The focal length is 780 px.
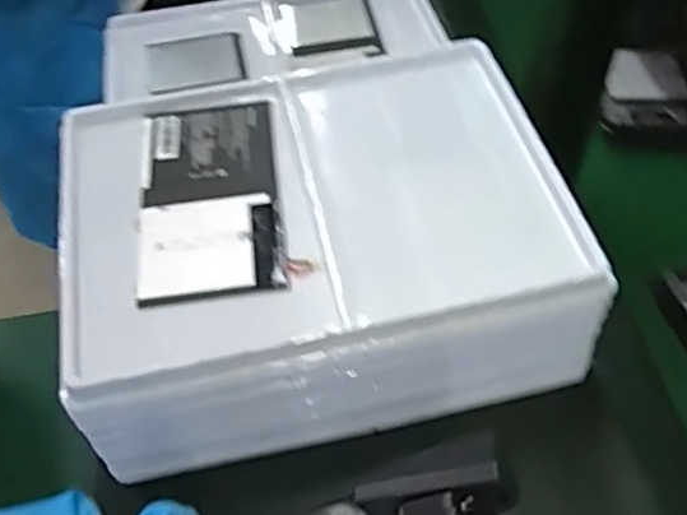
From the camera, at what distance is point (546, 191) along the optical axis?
571 mm

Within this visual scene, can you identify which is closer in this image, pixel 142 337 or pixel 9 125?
pixel 142 337

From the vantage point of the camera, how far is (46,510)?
367 mm

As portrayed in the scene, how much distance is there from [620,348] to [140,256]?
34.0 cm

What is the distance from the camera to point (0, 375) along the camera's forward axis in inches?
34.46

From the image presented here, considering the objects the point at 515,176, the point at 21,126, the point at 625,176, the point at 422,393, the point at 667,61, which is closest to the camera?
the point at 422,393

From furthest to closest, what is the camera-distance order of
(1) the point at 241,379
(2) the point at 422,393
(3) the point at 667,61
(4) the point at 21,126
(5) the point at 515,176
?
1. (4) the point at 21,126
2. (3) the point at 667,61
3. (5) the point at 515,176
4. (2) the point at 422,393
5. (1) the point at 241,379

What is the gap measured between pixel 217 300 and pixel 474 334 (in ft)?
0.509

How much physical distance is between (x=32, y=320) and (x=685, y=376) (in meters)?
0.679

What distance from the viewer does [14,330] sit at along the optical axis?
87.6cm

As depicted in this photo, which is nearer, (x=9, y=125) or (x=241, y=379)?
(x=241, y=379)

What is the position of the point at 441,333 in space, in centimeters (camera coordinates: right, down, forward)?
(5.8, 4.5, 45.6)

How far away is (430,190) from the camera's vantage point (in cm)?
57.7

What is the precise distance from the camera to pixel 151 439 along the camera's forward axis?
472 millimetres

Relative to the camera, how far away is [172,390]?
0.443 meters

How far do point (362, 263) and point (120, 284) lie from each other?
0.605 ft

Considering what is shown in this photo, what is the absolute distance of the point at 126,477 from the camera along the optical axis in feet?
1.637

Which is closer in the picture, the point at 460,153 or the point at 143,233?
the point at 143,233

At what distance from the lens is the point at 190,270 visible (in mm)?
479

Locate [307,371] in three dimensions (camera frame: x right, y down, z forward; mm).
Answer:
(-21, 67, 456)

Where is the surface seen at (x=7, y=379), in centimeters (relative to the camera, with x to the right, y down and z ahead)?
(-37.6, 13.6, 87.3)

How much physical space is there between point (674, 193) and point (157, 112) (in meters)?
0.456

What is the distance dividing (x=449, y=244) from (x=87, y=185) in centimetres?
26.2
